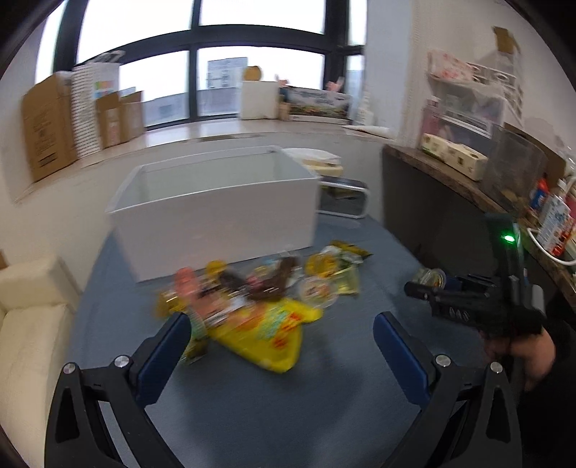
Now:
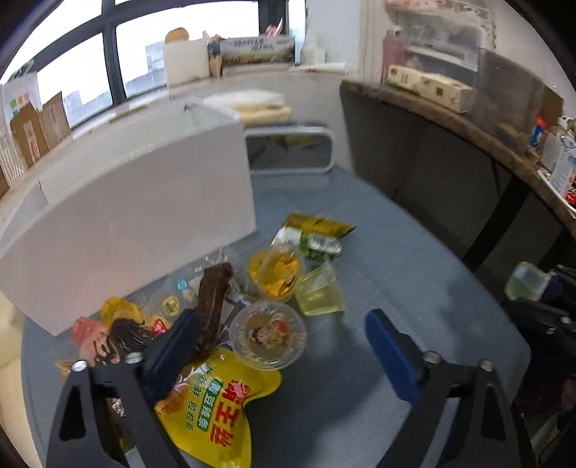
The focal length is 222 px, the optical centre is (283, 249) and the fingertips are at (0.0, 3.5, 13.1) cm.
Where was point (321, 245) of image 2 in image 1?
[350, 258]
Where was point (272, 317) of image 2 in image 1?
[319, 284]
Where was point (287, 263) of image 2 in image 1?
[331, 262]
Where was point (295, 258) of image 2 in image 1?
[335, 261]
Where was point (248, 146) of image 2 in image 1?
[319, 195]
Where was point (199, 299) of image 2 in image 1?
[278, 271]
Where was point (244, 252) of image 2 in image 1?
[304, 254]
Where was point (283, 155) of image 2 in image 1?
[331, 201]
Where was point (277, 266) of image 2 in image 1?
[325, 263]
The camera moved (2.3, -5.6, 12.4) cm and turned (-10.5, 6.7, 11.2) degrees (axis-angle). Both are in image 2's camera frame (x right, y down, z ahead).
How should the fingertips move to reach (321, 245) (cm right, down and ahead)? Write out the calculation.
Match in image 1: (350, 258)
Lens distortion: small
Corrected for the turn = (350, 258) rotated by (10.5, -6.7, -11.2) degrees = (320, 207)
Disparity in y = 207 - 245 = -38 px
Pixels from centre = 207 - 249 = -42 px
Depth = (focal length * move down - pixels from centre * move ahead) / disparity = (222 * (-5.6) - (-42) * 12.4) / (-38) = (-1243.2 - (-520.8)) / (-38) = -722.4 / (-38) = 19.0 cm
Right of the camera = (x - centre x) * depth / focal length = (321 - 283) * 19.0 / 222 = 3.3 cm
Down from the camera = (y - centre y) * depth / focal length = (245 - 249) * 19.0 / 222 = -0.3 cm
From the fingertips = (right, down, depth) - fingertips = (3.3, -0.3, 19.0) - (0.0, 3.5, 13.1) = (3.3, -3.8, 5.9) cm
Between the fingers? no
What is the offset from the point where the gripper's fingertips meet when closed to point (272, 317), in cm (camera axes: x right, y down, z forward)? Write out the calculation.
Match in image 1: (319, 284)
Lens distortion: small
Corrected for the turn = (319, 284) rotated by (10.5, -6.7, -11.2) degrees = (295, 238)
Disparity in y = 238 - 317 = -79 px
Pixels from centre = 238 - 249 = -11 px
Depth = (focal length * move down - pixels from centre * move ahead) / disparity = (222 * (-5.6) - (-11) * 12.4) / (-79) = (-1243.2 - (-136.4)) / (-79) = -1106.8 / (-79) = 14.0 cm
Right of the camera = (x - centre x) * depth / focal length = (272 - 283) * 14.0 / 222 = -0.7 cm
Down from the camera = (y - centre y) * depth / focal length = (317 - 249) * 14.0 / 222 = 4.3 cm
From the fingertips = (right, down, depth) - fingertips = (-0.7, 4.3, 14.0) - (0.0, 3.5, 13.1) = (-0.7, 0.8, 0.9) cm
Between the fingers? maybe
